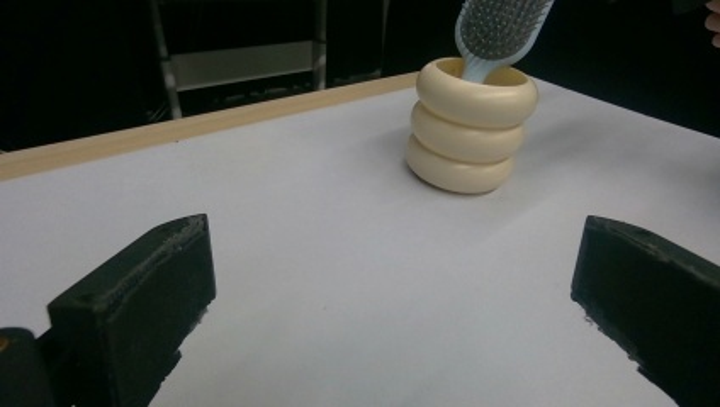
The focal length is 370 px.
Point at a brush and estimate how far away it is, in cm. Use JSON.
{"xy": [498, 26], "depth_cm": 29.9}
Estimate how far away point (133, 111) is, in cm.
130.0
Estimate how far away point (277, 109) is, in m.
0.51
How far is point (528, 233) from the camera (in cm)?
30.6
